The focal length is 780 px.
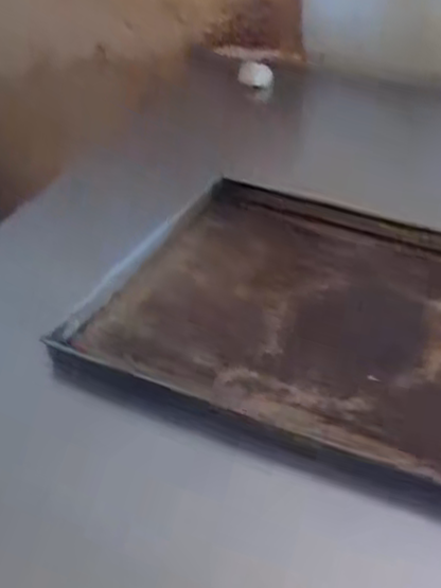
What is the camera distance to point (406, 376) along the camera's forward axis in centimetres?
83.3

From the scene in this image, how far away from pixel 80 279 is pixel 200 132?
1.526 ft

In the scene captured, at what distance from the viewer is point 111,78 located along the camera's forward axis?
156.6 centimetres

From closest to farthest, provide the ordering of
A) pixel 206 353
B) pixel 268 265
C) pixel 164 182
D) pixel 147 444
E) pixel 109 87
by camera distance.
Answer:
1. pixel 206 353
2. pixel 268 265
3. pixel 147 444
4. pixel 109 87
5. pixel 164 182

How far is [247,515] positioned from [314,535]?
0.125 meters

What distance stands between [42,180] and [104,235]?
544 mm

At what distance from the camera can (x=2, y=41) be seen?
1558 mm

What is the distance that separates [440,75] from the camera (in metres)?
1.635

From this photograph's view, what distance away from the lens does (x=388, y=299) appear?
3.153 ft

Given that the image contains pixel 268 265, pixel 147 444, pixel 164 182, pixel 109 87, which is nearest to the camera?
pixel 268 265

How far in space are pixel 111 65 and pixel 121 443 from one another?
27.83 inches

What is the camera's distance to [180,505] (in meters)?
1.366

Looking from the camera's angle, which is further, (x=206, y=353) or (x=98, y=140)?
(x=98, y=140)

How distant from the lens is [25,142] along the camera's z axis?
1.708 m

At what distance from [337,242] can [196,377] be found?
0.301 meters

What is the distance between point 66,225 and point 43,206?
0.050 m

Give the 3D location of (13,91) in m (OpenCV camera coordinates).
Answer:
(-0.403, -0.391, 1.626)

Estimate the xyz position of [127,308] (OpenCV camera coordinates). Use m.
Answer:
(-0.113, 0.019, 0.967)

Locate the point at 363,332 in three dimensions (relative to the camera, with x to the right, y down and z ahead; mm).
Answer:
(168, 45, 911)

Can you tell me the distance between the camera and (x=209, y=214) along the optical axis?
1.066 m

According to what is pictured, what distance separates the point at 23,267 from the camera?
127.5cm

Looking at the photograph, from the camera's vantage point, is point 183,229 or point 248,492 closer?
point 183,229

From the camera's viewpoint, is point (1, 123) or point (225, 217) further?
point (1, 123)
